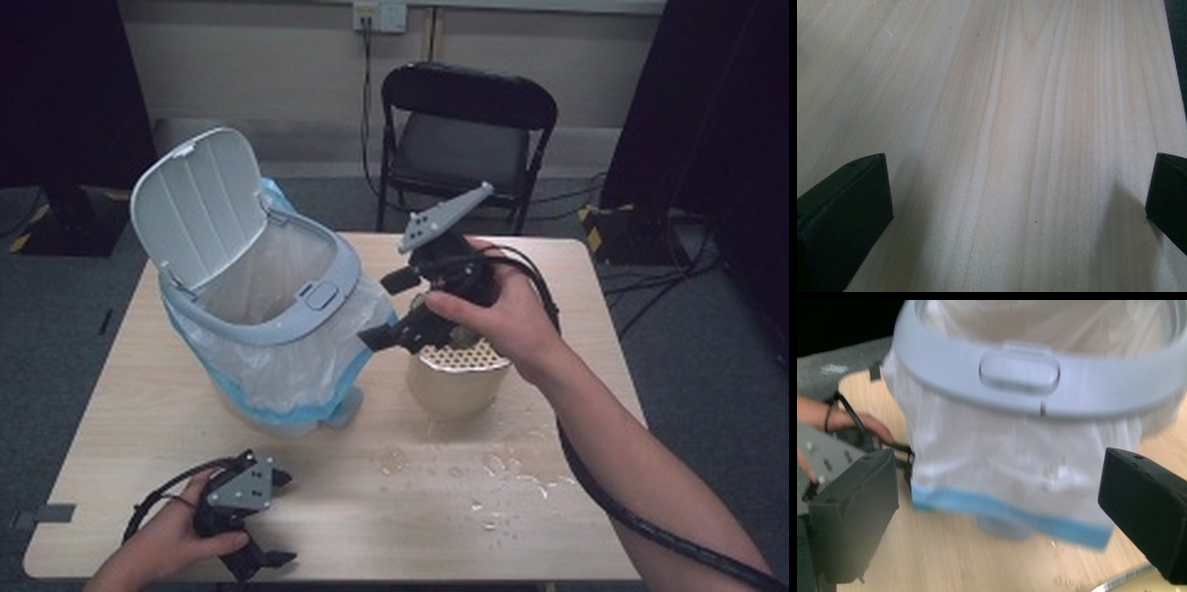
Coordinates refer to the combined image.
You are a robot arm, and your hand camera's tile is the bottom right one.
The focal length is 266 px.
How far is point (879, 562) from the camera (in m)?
0.329
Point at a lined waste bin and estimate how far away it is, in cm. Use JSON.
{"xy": [1046, 378], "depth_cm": 13.2}
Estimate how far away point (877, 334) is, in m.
1.399
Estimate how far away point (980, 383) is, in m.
0.137
